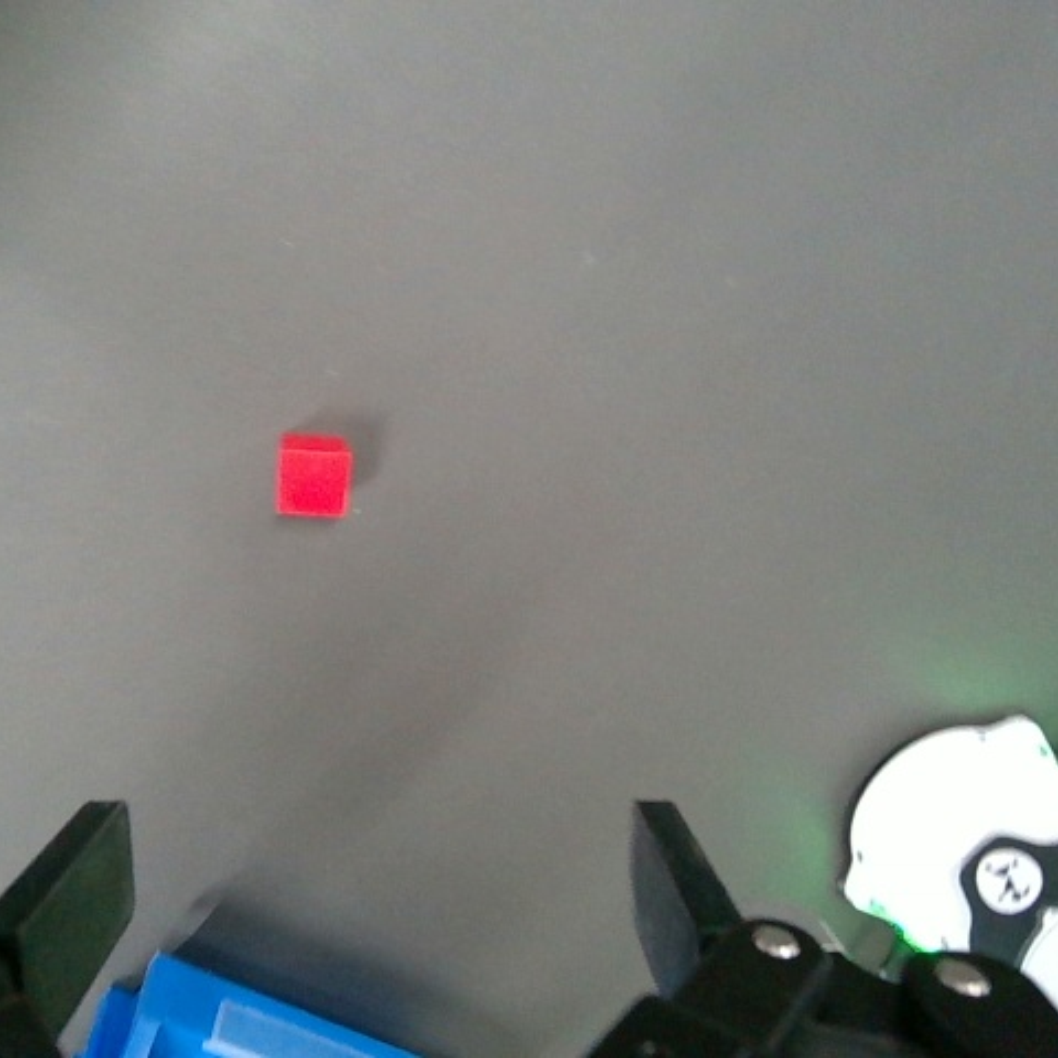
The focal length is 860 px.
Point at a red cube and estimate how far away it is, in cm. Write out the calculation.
Position in the image: (314, 463)
Edges: (312, 517), (316, 435)
Apparent size = √((316 − 312)² + (517 − 435)²) = 82 px
Physical size ≈ 4.4 cm
Distance = focal length × physical size ÷ apparent size = 860 × 4.4 ÷ 82 = 46.1 cm
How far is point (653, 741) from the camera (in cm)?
58.5
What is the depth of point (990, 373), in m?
0.535
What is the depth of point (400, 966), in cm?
61.3
